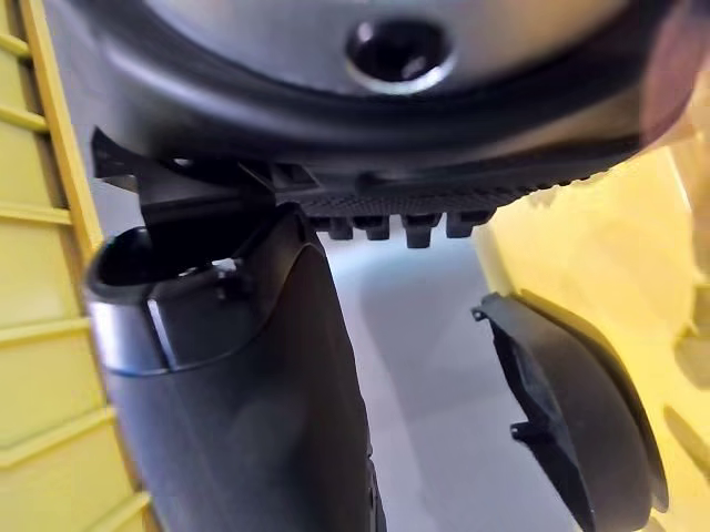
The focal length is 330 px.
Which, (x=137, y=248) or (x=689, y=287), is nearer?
(x=137, y=248)

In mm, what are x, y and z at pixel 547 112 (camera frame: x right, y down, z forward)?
(30, -26, 55)

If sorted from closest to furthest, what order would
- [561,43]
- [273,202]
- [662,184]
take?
[561,43] → [273,202] → [662,184]

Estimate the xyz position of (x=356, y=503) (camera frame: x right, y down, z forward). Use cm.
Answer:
(-0.1, 5.4, 7.7)

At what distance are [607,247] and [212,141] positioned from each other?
0.604 ft

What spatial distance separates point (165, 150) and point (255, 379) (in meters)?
0.046

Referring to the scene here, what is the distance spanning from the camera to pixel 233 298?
54 mm

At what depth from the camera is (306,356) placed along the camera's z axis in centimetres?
6.7

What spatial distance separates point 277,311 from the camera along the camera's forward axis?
0.062 meters

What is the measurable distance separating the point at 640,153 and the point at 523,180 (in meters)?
0.095

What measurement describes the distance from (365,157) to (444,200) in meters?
0.027

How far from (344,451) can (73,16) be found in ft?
0.287

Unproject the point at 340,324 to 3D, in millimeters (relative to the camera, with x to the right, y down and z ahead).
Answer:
(-6, 14, 86)

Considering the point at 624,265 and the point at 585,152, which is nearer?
the point at 585,152

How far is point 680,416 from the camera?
15.6 centimetres

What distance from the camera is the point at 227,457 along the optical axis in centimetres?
5.8

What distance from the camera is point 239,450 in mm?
57

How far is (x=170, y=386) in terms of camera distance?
0.056 metres

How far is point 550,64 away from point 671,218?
0.111 m

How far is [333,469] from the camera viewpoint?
0.070 m

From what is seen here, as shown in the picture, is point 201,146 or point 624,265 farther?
point 624,265

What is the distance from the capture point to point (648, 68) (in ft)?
0.170

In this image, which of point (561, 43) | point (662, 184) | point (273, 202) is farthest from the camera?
point (662, 184)
